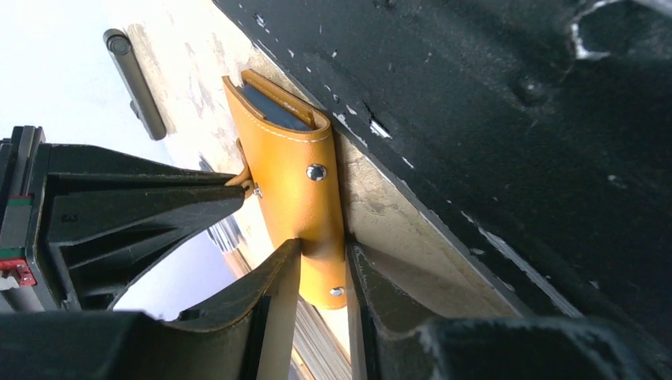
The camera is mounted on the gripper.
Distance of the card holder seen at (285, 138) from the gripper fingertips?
The card holder is 55 mm away.
